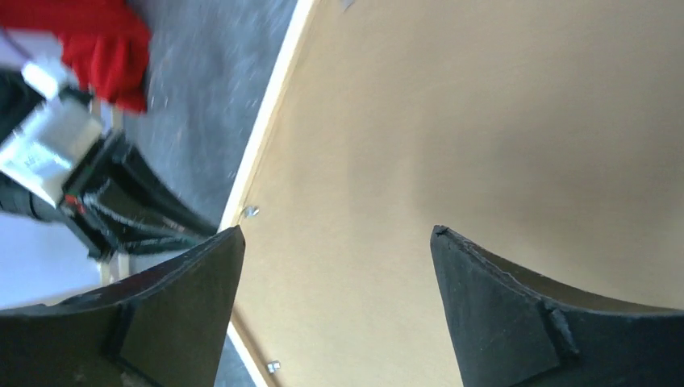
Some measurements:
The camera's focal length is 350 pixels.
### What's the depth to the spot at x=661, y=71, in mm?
It's roughly 133 millimeters from the lens.

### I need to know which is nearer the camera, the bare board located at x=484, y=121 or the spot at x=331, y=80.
The bare board located at x=484, y=121 is nearer the lens.

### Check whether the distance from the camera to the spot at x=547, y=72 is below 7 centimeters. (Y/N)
N.

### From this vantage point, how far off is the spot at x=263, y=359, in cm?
It's about 33.8 centimeters away.

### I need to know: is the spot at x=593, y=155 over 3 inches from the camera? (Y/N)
Y.

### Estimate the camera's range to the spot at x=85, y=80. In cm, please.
Approximately 48.1 centimeters.

